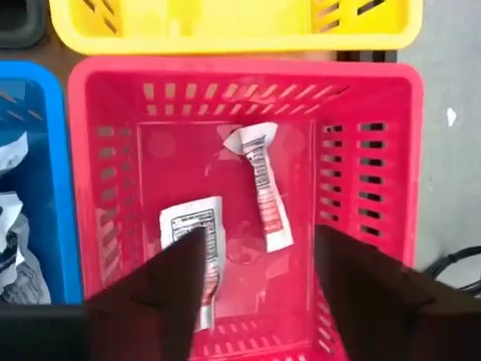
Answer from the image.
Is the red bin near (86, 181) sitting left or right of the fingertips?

From what I can see, left.

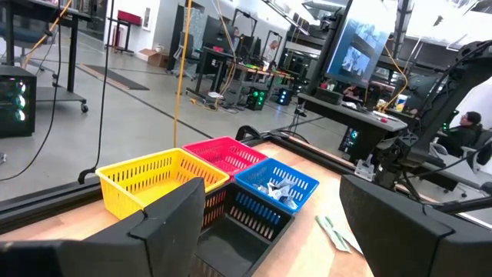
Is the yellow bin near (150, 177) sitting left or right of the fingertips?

From what I can see, left.

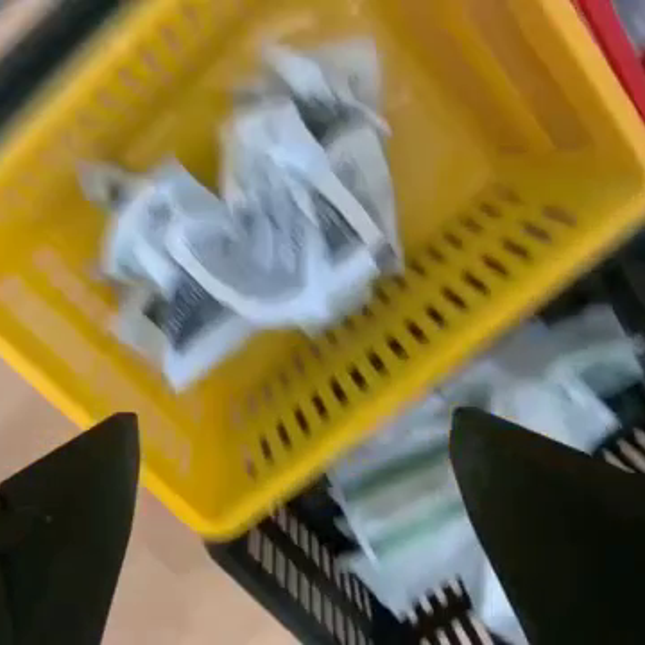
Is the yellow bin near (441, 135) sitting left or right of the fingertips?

From what I can see, right.

